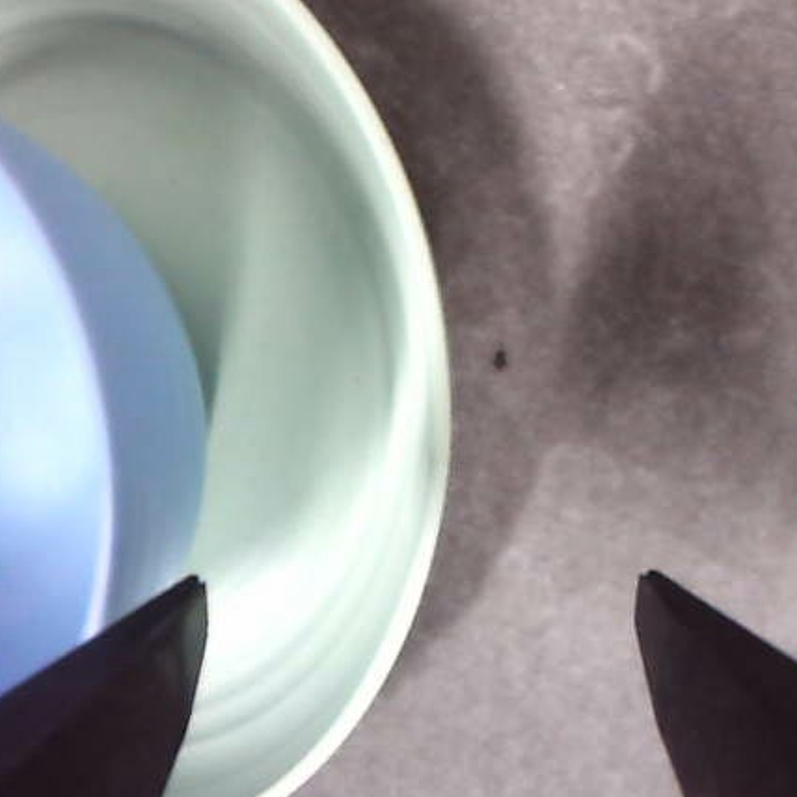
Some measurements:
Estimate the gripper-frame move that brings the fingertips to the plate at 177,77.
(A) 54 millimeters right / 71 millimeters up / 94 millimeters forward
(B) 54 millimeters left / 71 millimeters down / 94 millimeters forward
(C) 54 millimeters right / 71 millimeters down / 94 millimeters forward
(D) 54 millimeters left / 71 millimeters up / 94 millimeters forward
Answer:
(D) 54 millimeters left / 71 millimeters up / 94 millimeters forward
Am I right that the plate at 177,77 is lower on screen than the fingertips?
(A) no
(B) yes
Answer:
(A) no
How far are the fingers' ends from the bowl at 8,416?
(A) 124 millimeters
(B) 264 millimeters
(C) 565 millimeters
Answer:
(A) 124 millimeters
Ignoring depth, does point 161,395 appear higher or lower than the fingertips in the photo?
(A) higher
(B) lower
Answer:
(A) higher
